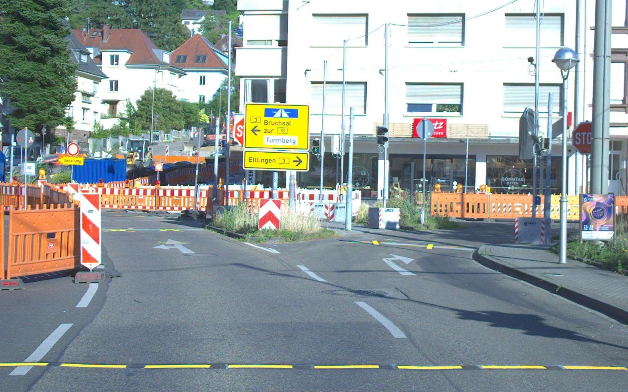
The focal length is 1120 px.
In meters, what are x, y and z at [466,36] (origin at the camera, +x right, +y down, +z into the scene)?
(6.72, -6.71, 48.63)

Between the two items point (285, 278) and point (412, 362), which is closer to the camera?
point (412, 362)

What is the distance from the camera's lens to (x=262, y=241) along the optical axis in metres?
26.1

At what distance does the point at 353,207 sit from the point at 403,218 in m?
4.33

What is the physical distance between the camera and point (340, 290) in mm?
15683

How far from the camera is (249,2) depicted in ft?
167

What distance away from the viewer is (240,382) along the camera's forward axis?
8.43 meters

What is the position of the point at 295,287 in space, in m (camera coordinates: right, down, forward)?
(-0.23, 1.35, 15.83)

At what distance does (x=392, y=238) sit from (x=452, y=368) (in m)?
19.0

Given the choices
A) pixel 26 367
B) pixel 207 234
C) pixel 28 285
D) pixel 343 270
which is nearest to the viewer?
pixel 26 367

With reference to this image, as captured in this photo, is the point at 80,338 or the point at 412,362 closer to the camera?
the point at 412,362

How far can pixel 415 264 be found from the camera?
67.5ft

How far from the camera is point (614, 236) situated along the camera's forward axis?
21421 millimetres

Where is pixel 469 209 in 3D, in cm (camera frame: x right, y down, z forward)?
(595, 66, 4224)

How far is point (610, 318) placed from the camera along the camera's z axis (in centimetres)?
1288

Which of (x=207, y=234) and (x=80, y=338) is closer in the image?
(x=80, y=338)

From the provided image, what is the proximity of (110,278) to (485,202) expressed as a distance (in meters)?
27.7

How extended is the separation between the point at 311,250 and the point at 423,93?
26.2 m

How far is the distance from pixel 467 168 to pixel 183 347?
4384cm

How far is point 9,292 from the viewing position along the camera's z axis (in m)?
14.8

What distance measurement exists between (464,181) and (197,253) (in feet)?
91.6

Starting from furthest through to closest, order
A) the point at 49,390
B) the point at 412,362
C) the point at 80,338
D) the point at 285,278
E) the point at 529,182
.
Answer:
the point at 529,182, the point at 285,278, the point at 80,338, the point at 412,362, the point at 49,390

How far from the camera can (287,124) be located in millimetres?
29153
